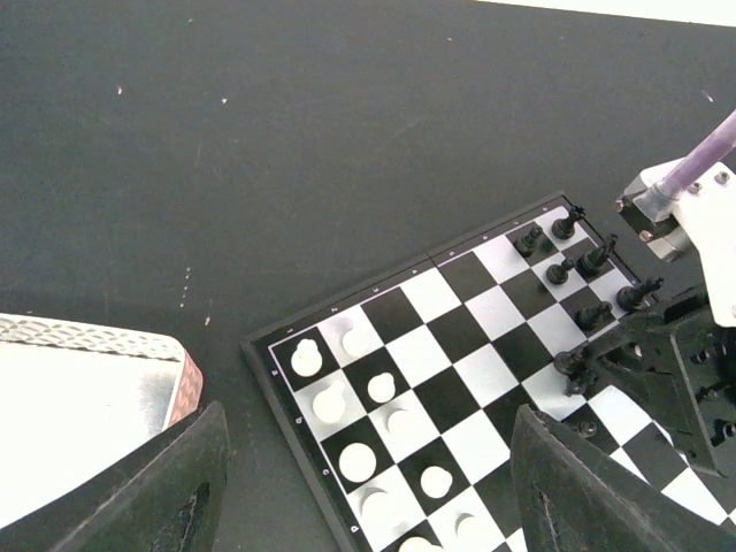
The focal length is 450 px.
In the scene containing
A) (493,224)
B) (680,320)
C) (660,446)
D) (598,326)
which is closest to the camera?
(680,320)

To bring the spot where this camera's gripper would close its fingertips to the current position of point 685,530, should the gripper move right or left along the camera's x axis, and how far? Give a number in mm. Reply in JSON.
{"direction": "right", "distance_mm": 39}

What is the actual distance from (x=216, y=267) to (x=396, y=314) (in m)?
0.128

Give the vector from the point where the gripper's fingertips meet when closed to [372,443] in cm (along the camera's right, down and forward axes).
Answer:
(0.1, 6.0, 15.9)

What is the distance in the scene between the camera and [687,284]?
364 mm

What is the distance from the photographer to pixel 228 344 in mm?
286

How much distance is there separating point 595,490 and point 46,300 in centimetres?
32.4

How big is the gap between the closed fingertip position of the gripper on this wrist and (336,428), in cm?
17.0

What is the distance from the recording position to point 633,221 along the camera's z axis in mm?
208

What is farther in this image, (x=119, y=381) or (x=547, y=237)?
(x=547, y=237)

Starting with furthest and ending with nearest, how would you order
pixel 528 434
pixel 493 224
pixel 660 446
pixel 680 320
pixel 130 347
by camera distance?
1. pixel 493 224
2. pixel 660 446
3. pixel 130 347
4. pixel 680 320
5. pixel 528 434

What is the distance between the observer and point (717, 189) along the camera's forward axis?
19.6 cm

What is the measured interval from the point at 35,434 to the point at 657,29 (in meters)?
0.735

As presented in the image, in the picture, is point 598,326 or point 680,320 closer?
point 680,320

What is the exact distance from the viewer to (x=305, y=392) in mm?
263

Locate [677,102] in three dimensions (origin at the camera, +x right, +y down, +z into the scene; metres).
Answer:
(0.334, -0.191, 0.483)

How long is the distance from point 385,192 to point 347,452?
20.3cm

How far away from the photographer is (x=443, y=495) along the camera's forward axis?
0.802 ft

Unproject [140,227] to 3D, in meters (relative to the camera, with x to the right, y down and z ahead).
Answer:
(-0.162, -0.037, 0.318)

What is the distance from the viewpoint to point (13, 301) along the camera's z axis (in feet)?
0.920

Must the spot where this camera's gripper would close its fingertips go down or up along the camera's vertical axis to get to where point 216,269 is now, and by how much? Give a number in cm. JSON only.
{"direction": "up", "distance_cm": 4.0}

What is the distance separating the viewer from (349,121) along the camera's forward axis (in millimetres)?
396

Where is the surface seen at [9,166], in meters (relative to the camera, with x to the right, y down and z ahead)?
(-0.264, -0.083, 0.327)

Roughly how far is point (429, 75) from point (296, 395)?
339 mm

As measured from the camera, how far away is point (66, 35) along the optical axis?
40.0cm

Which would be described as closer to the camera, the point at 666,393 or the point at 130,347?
the point at 666,393

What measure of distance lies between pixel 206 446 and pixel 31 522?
0.032 m
